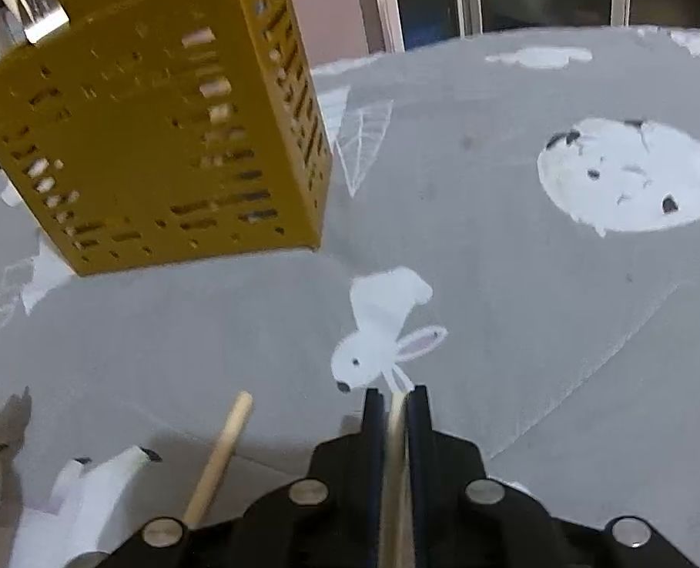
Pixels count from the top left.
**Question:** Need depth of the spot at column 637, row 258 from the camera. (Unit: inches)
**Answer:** 6.8 inches.

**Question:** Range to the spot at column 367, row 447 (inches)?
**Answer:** 3.7 inches.

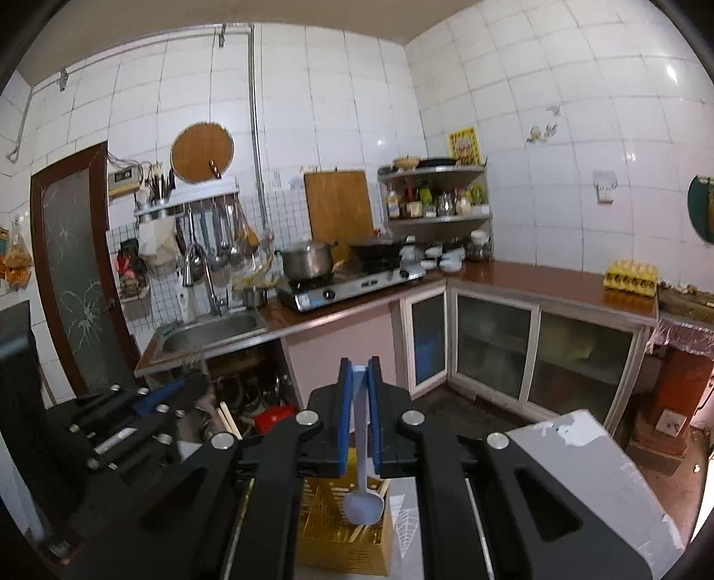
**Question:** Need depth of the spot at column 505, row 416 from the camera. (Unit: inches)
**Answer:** 49.4 inches.

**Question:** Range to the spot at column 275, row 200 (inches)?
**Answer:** 58.2 inches.

